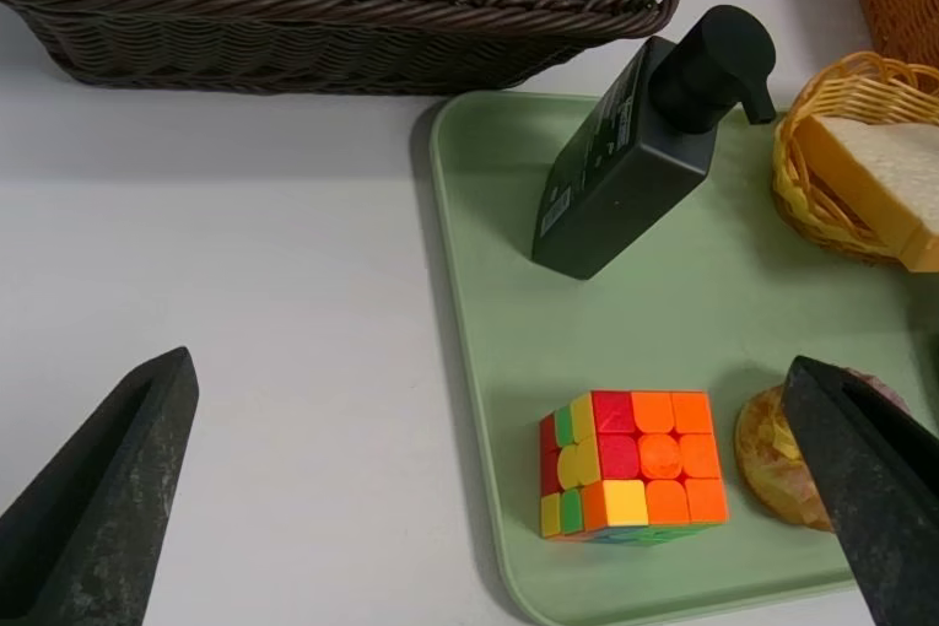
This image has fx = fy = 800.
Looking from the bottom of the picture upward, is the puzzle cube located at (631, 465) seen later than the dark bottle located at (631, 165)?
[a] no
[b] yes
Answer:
[a] no
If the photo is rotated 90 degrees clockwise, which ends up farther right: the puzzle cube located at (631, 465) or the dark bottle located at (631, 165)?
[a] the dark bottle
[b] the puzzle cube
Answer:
[a] the dark bottle
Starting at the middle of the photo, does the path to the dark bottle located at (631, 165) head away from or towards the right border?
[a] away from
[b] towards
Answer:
[b] towards
